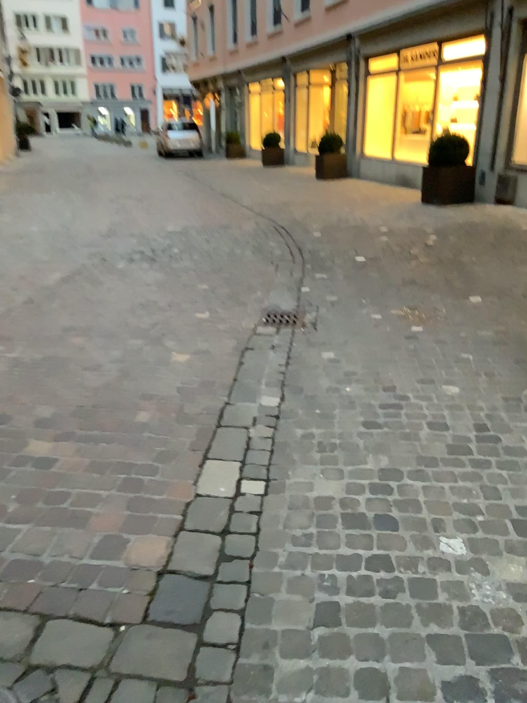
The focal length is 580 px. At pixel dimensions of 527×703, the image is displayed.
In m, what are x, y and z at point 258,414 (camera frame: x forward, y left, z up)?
(2.79, 0.02, -0.34)

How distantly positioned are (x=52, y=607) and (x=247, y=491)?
2.61 ft

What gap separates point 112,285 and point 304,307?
62.6 inches

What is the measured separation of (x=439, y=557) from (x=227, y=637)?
2.31 ft

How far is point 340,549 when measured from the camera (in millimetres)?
1856

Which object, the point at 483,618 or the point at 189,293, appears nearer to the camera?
the point at 483,618

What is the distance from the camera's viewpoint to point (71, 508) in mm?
2049

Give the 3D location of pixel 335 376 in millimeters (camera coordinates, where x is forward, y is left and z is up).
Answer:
(3203, -402, -180)

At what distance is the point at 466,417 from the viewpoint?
272 cm

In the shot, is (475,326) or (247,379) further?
(475,326)

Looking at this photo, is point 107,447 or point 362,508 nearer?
point 362,508

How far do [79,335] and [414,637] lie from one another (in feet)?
9.54

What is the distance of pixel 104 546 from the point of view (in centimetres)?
186

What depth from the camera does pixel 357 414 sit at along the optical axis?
2770mm

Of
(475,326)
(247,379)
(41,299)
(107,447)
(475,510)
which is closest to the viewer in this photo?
(475,510)

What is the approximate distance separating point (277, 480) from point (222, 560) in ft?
1.63

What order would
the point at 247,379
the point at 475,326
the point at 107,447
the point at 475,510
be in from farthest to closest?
the point at 475,326 → the point at 247,379 → the point at 107,447 → the point at 475,510

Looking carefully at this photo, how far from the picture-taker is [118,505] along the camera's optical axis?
81.5 inches

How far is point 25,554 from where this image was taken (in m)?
1.82

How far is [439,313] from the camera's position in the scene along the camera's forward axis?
421 cm

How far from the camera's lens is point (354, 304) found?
14.4 ft

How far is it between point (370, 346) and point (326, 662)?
2.36 metres

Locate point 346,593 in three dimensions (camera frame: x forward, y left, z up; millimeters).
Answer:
(1673, -242, -721)
